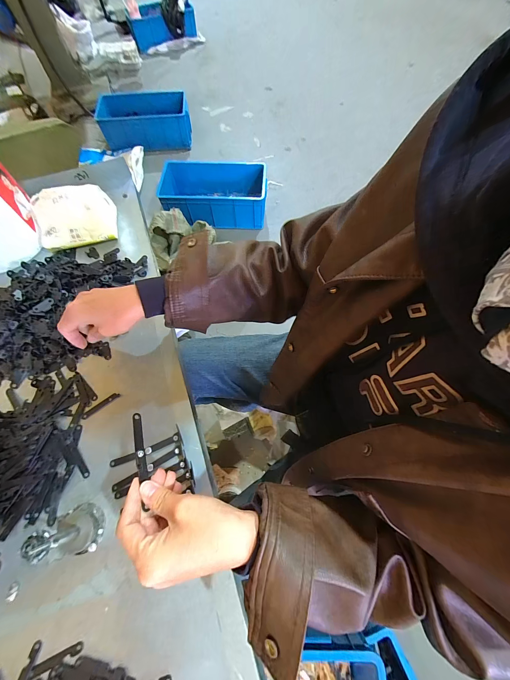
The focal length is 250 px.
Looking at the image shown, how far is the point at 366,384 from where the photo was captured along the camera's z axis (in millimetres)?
241

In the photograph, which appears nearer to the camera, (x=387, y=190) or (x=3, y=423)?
(x=387, y=190)

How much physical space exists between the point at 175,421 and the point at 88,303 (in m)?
0.179

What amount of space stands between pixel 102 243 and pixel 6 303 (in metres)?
0.176

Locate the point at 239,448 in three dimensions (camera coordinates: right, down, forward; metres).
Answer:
(-0.067, 0.458, 1.080)

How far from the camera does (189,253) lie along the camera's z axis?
0.296 metres

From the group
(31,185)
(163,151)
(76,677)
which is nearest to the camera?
(76,677)

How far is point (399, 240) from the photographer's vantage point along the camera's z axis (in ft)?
0.584

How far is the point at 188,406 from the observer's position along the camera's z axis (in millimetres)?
352

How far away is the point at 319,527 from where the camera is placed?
0.223m

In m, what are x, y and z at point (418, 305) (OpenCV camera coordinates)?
(0.127, -0.027, 0.198)

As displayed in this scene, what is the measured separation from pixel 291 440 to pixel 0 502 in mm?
445

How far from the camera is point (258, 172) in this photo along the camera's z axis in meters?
1.547

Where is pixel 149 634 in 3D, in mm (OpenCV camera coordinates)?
(-107, 300, 260)

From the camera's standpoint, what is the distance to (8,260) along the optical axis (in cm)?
43.0

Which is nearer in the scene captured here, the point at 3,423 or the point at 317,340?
the point at 317,340

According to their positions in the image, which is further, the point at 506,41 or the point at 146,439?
the point at 146,439

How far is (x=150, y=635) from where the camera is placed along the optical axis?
0.851 ft

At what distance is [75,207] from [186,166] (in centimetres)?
135.8

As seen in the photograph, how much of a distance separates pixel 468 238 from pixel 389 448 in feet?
0.510

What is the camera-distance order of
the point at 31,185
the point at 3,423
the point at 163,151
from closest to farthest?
the point at 3,423
the point at 31,185
the point at 163,151

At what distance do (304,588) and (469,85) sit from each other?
0.344m

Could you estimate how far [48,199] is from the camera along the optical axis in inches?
15.80
